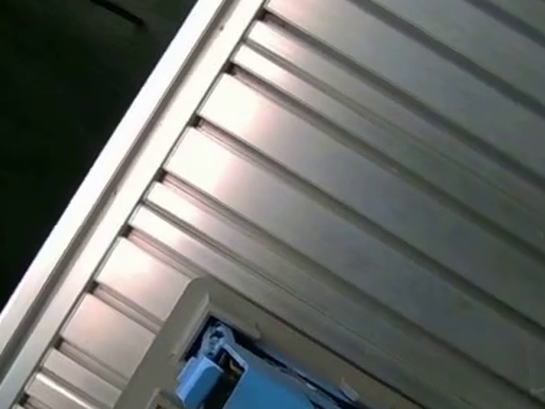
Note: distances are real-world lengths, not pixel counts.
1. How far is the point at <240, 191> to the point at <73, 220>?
Around 10.3cm, point to point.
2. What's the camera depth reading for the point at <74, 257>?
34.1cm or so.
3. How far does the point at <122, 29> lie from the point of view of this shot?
115.2cm from the camera.
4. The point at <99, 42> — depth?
Close to 114.9cm.
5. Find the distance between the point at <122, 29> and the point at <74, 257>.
They're about 91.8cm apart.
